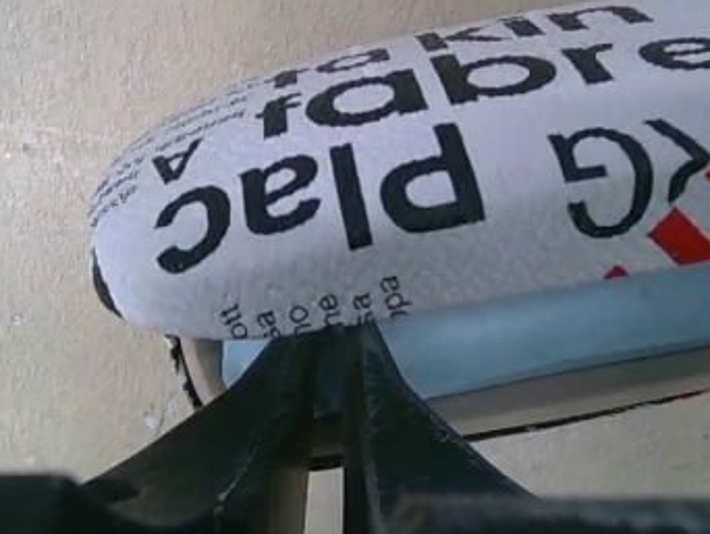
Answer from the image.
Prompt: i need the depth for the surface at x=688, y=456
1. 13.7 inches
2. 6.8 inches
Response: 2.

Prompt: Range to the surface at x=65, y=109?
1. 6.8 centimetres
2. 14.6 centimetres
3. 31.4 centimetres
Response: 2.

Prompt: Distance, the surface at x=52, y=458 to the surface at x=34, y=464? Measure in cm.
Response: 0.4 centimetres.

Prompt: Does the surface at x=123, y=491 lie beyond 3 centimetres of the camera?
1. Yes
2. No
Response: 1.

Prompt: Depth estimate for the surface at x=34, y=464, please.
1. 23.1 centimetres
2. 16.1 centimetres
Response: 2.

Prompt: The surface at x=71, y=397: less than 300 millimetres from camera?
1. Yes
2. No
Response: 1.

